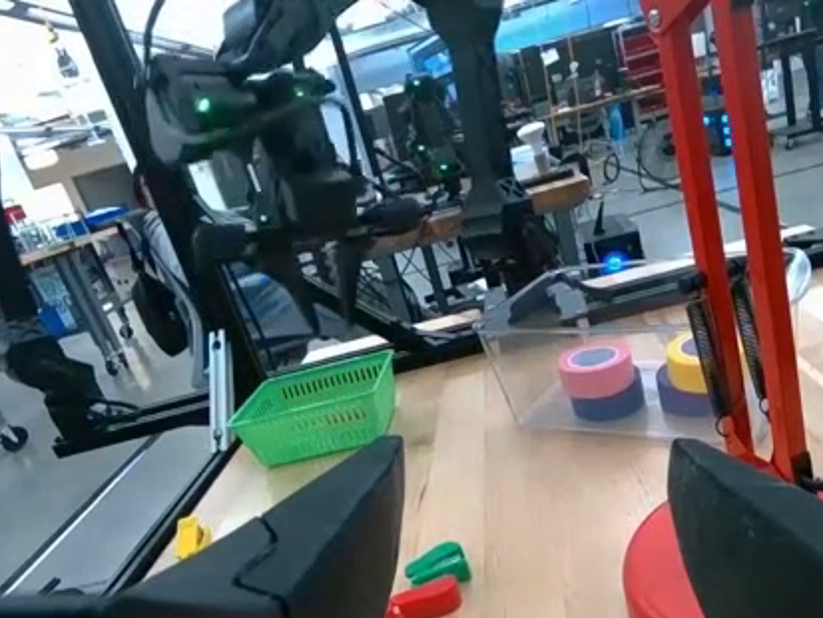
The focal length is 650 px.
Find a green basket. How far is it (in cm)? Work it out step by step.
Position in the image: (317, 409)
Edges: (233, 431), (394, 392)
Span in the image = √((394 − 233)² + (431 − 392)²) = 166 px
Real span ≈ 15.5 cm
Depth = focal length × real span / span in the image = 650 × 15.5 / 166 = 60.7 cm
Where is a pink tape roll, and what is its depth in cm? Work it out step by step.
Position in the image: (596, 367)
Edges: (558, 370), (634, 370)
Span in the image = 634 − 558 = 76 px
Real span ≈ 5.6 cm
Depth = focal length × real span / span in the image = 650 × 5.6 / 76 = 47.9 cm
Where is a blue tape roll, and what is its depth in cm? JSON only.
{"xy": [596, 409], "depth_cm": 50.5}
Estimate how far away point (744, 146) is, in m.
0.233
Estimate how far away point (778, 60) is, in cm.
488.0
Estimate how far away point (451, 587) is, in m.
0.375
